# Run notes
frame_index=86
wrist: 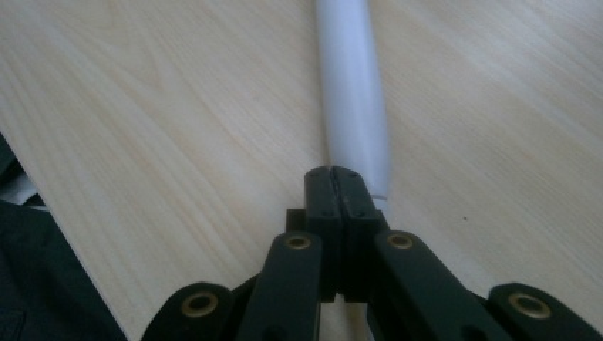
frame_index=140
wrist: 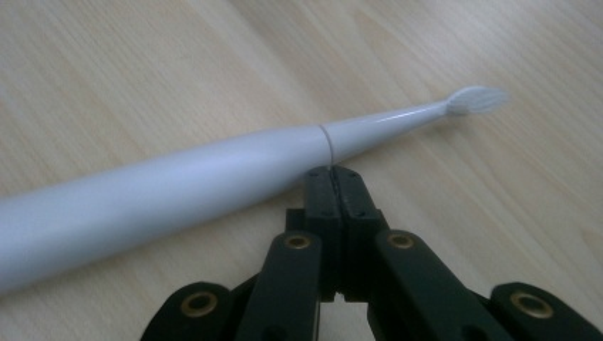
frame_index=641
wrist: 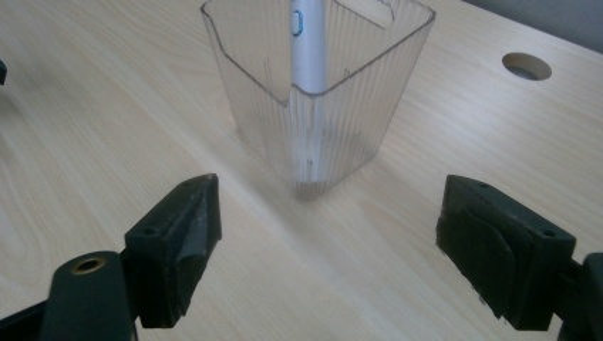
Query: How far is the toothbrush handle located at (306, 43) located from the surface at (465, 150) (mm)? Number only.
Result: 163
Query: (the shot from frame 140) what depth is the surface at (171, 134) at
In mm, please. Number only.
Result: 120
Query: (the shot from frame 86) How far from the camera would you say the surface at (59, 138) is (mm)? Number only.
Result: 130
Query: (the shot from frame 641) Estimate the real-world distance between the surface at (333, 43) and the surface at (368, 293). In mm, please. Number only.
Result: 178
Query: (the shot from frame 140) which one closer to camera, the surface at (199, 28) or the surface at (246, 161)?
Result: surface at (246, 161)
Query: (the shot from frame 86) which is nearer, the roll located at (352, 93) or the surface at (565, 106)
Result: roll located at (352, 93)
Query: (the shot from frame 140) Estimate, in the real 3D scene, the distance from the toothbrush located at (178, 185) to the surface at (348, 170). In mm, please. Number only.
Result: 55
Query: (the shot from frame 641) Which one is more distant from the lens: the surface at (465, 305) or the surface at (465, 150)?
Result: surface at (465, 150)
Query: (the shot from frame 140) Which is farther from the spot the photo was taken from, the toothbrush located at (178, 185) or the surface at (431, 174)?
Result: surface at (431, 174)
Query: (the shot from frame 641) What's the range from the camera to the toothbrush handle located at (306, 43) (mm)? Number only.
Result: 200
